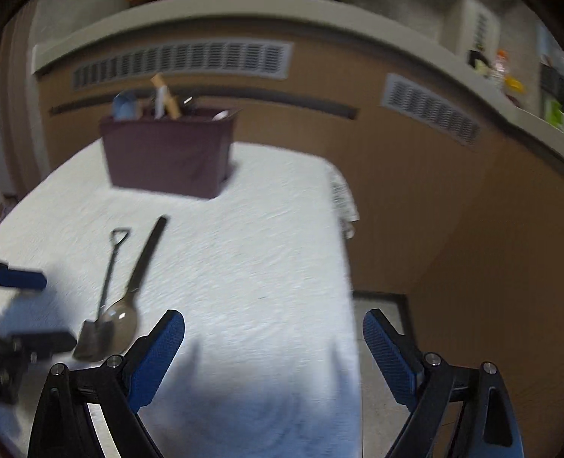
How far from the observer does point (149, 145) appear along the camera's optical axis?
237 mm

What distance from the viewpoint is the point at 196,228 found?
0.790 ft

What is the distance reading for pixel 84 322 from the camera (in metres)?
0.129

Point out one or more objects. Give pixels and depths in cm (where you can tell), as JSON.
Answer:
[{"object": "wall vents", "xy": [182, 65], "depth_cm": 36.1}, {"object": "maroon utensil bin", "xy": [168, 158], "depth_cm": 24.8}, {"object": "back counter", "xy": [478, 86]}]

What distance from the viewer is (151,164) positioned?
0.830 ft

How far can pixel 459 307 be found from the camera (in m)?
0.487

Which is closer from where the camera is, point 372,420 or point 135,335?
point 135,335

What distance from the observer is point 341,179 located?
48.5cm

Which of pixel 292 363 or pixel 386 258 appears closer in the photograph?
pixel 292 363

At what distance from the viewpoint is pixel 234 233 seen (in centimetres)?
24.6

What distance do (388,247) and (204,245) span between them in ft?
1.841

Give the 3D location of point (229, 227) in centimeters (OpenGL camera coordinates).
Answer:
(-5.8, 0.2, -25.1)

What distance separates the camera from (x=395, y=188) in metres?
0.509

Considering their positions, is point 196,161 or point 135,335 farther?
point 196,161

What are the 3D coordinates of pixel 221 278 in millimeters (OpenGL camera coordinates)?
(-53, -44, -197)

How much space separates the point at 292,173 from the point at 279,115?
0.148 m

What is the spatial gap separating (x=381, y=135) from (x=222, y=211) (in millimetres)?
375

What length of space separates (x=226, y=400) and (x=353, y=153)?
1.598 feet
